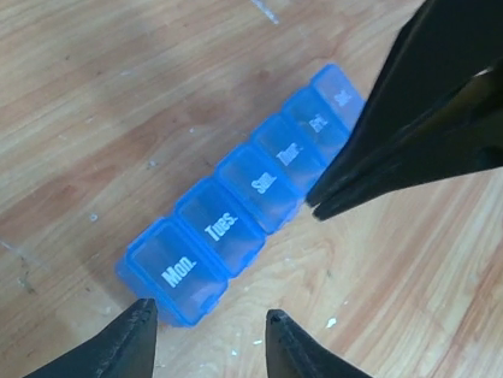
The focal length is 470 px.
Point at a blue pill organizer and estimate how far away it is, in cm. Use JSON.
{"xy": [182, 261], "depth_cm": 18.3}
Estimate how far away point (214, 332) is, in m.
0.208
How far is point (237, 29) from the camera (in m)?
0.261
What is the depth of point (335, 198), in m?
0.180
